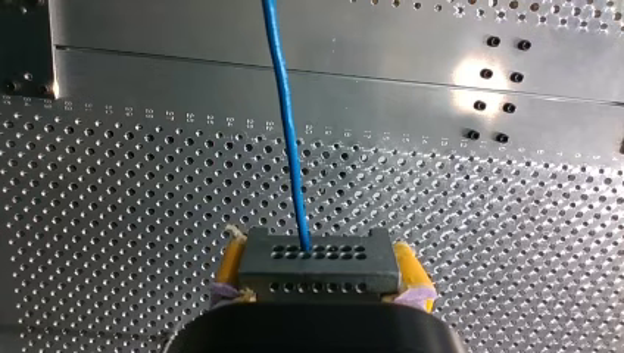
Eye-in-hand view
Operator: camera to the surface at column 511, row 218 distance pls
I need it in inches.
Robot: 19.0 in
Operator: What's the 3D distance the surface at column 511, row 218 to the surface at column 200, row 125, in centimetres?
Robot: 34.4 cm
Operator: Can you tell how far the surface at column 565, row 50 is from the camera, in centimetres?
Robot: 42.7 cm
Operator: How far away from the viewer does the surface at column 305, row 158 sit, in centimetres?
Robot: 45.8 cm
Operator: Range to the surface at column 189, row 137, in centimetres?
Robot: 45.0 cm
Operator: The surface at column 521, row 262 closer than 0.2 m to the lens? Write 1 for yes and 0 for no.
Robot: 0
